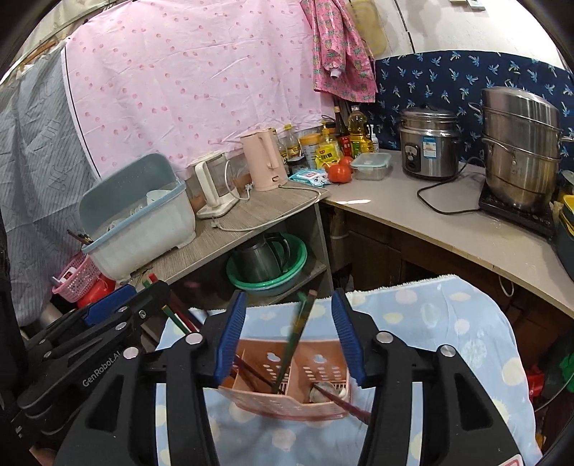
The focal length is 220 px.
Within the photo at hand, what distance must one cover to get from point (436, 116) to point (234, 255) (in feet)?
3.110

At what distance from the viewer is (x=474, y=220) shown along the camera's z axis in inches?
17.78

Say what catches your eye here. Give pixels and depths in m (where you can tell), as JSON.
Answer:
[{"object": "spoon", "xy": [319, 395]}, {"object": "blue spotted cloth", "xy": [448, 322], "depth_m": 0.280}, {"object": "pink perforated utensil basket", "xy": [290, 380], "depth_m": 0.210}]

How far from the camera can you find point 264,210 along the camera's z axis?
73.8 centimetres

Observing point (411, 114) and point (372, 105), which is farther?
point (372, 105)

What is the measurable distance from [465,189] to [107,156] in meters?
1.336

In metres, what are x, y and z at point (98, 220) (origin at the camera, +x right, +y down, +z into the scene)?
(-0.719, -0.078, 0.611)

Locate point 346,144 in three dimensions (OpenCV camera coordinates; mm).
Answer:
(288, -477, 1007)

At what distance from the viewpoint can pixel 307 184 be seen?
0.837 meters

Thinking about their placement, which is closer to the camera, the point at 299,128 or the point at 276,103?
the point at 276,103

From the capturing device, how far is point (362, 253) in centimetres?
94.8

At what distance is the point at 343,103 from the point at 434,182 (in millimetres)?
625

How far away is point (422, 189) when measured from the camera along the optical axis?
0.645m

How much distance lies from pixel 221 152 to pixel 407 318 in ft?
2.552

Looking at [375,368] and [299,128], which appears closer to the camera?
[375,368]

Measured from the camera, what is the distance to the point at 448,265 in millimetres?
513

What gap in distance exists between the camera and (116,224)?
2.042ft

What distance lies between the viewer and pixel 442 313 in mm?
298
